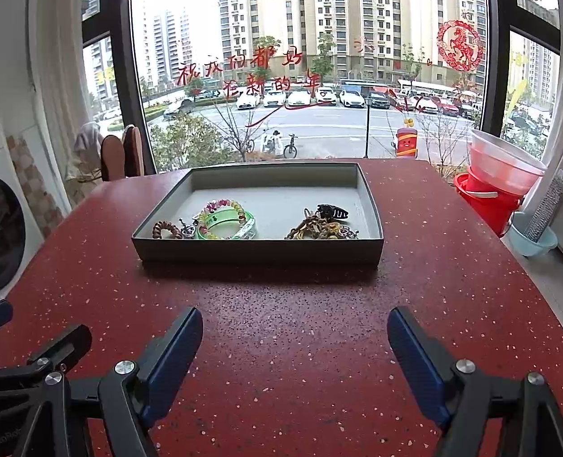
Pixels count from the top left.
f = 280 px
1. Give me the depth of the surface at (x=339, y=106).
Around 111.2 cm.
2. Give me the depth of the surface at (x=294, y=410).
Around 16.8 cm.
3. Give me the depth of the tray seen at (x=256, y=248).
Around 28.4 cm.
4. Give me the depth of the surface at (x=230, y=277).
Around 29.1 cm.
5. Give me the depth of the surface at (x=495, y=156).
Around 77.0 cm.
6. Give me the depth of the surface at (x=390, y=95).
Around 105.2 cm.
